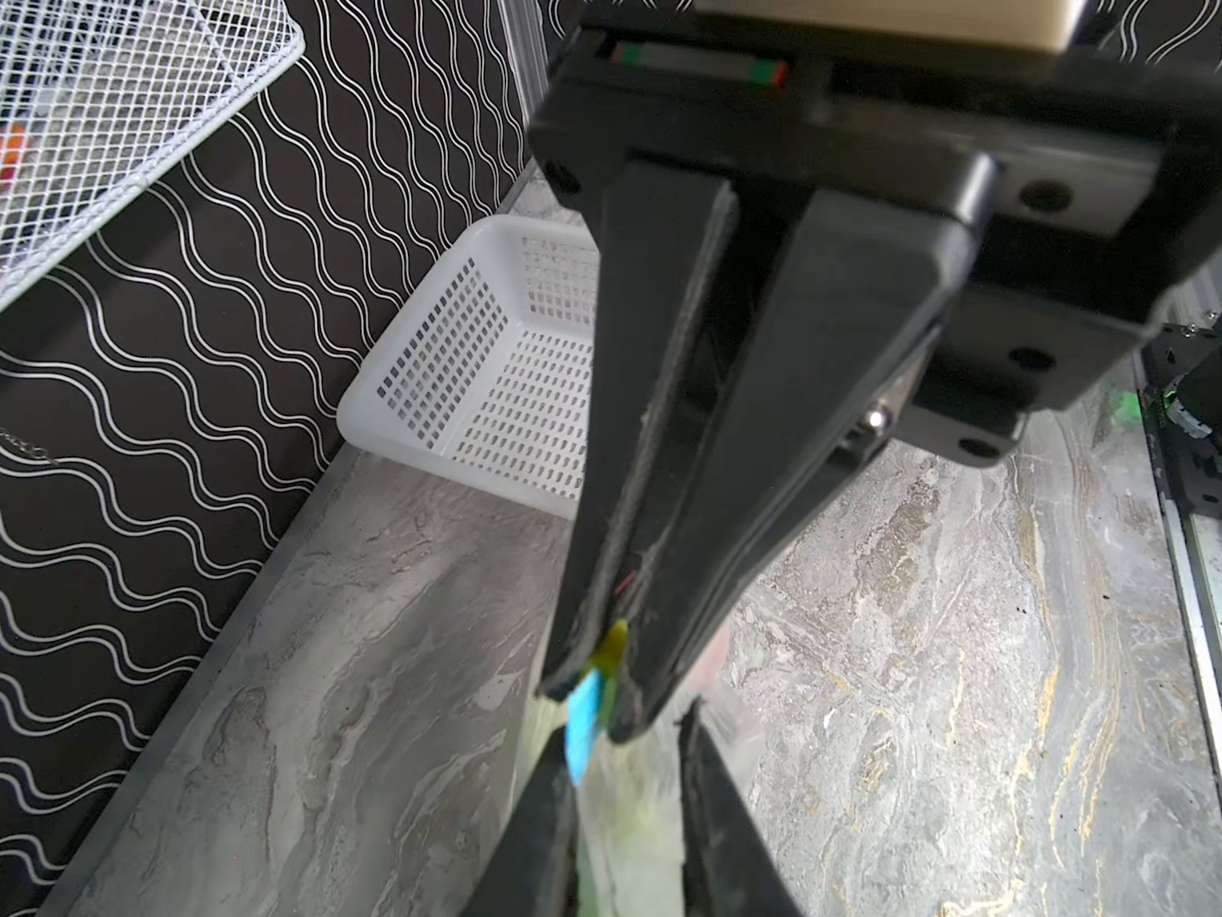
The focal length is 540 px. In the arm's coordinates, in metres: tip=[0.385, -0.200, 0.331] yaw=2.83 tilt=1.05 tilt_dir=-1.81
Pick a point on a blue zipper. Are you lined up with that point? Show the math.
Blue zipper: at (585, 737)
Spot straight below the gripper: (629, 758)
Offset right in the image ≈ -0.006 m
Offset up in the image ≈ 0.001 m
Image right, in the arm's axes = (cos(yaw), sin(yaw)) = (cos(2.83), sin(2.83)) = (-0.952, 0.307)
Image up, in the arm's axes = (-sin(yaw), cos(yaw)) = (-0.307, -0.952)
Move = offset right × image right + offset up × image up = -0.006 × (-0.952, 0.307) + 0.001 × (-0.307, -0.952) = (0.005, -0.003) m
Target = tip + move = (0.385, -0.200) + (0.005, -0.003) = (0.390, -0.203) m
Length of the move = √(0.005² + (-0.003)²) = 0.006 m
Lined up (within 0.02 m)? 0.006 < 0.02, so yes
